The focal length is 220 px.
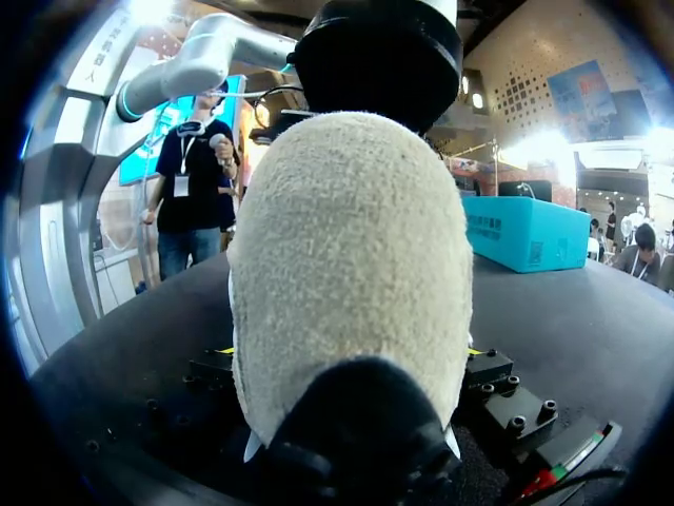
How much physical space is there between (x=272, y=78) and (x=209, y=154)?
379.6 cm

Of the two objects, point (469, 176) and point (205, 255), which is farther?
point (469, 176)

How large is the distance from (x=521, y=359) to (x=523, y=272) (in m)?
0.28

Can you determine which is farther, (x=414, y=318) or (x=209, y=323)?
(x=209, y=323)

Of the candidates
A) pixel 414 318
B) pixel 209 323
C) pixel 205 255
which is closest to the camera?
pixel 414 318

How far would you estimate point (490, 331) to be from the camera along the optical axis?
172 mm

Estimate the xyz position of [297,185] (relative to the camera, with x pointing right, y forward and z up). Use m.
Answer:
(-0.012, 0.046, 0.017)

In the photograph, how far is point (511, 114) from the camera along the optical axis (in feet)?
12.37

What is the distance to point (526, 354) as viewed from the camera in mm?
128

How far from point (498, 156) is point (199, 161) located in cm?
632.5

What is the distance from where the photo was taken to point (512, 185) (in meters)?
4.44

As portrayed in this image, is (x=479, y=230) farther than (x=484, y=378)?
Yes

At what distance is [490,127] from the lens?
4329 mm

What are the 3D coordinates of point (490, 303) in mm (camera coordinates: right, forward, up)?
(168, 229, -53)

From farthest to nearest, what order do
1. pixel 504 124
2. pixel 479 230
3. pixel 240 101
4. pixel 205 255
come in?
pixel 504 124
pixel 240 101
pixel 205 255
pixel 479 230

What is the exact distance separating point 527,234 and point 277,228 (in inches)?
16.77

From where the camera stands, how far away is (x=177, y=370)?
0.361 feet

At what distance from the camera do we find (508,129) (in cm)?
399.5

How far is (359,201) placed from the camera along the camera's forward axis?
4.5cm

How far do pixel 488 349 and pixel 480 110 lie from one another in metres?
6.83

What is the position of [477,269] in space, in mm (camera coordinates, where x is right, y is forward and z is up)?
(233, 365, -19)

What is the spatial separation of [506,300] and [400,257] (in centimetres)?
26.6

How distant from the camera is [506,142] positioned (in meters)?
4.20
